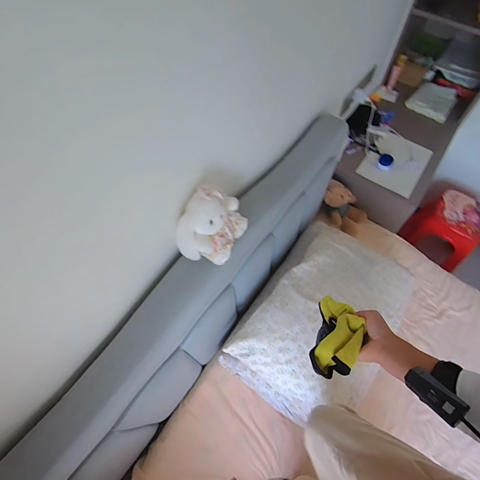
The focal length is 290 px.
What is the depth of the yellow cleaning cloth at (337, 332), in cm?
54.1
